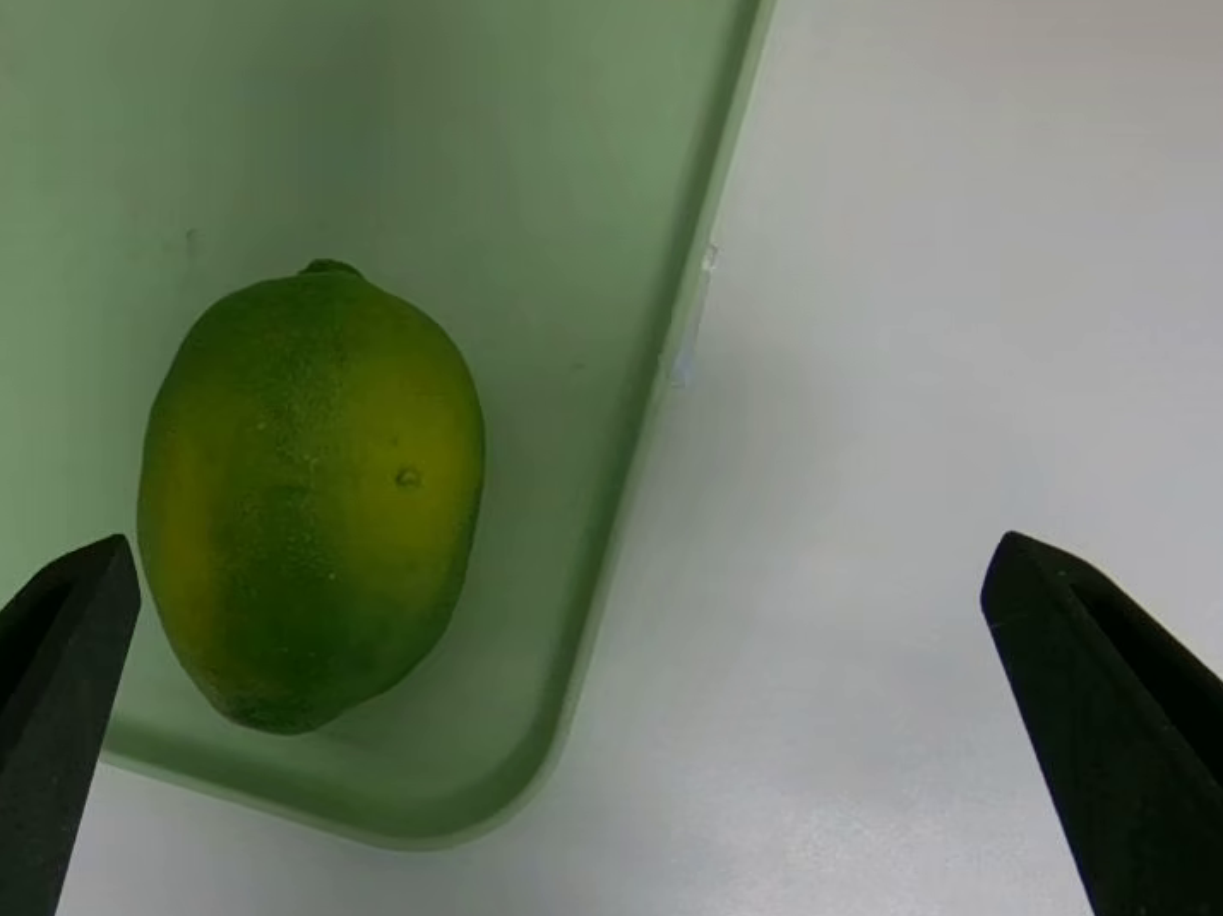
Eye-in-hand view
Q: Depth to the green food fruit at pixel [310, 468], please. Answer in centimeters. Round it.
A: It's 18 cm away.
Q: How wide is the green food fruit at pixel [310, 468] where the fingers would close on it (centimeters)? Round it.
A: About 6 cm across.
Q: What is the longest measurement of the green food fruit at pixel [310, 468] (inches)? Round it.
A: Looks like 3 in.
